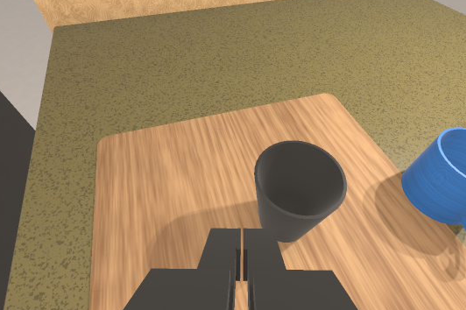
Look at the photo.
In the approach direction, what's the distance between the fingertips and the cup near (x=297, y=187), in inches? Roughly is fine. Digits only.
8
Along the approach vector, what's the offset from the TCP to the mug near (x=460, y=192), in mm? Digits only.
159
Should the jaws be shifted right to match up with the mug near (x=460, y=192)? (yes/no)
yes
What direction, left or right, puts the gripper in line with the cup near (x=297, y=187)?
right
